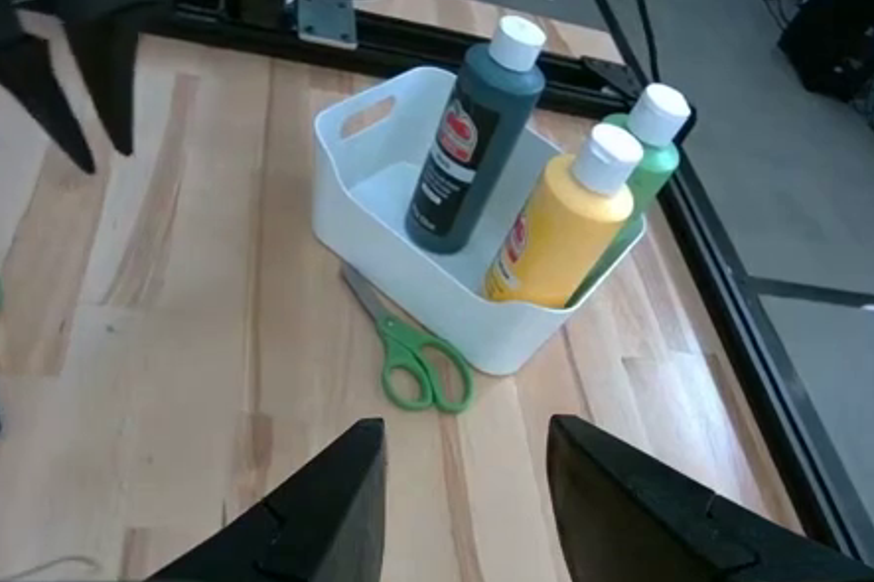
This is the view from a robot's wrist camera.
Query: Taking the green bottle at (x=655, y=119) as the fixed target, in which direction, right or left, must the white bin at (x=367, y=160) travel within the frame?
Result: Right.
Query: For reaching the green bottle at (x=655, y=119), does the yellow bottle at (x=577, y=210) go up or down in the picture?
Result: Up.
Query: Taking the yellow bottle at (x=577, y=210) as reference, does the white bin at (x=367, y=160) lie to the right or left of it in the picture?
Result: Left.
